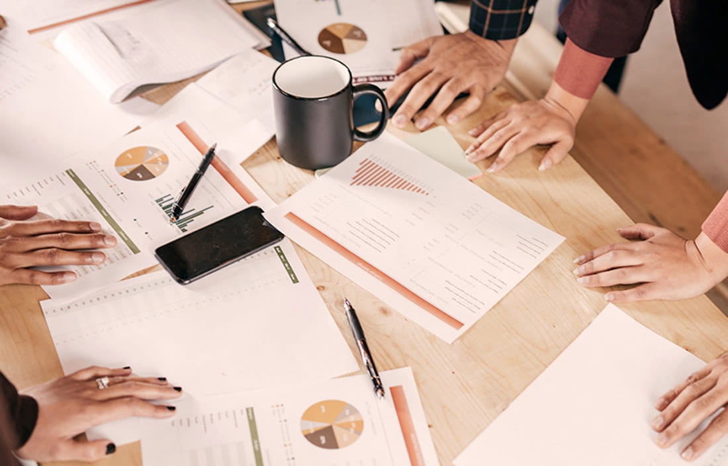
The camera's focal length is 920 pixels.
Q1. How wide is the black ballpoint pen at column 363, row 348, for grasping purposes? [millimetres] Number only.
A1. 10

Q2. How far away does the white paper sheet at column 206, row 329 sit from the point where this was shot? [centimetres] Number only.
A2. 95.1

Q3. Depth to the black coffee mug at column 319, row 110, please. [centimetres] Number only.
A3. 103.5

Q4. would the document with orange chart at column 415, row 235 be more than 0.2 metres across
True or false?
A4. false

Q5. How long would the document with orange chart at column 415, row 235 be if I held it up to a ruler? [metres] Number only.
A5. 0.279

